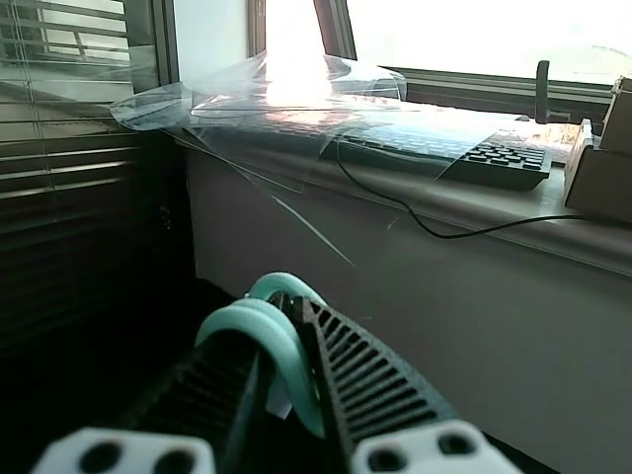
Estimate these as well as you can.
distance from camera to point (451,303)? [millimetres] ~469 millimetres
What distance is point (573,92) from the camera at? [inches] ~28.4 inches
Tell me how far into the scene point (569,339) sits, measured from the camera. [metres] ~0.401 metres
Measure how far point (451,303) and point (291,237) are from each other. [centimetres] ~23.4 centimetres
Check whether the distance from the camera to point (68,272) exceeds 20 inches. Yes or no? yes
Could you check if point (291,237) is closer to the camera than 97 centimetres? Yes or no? yes
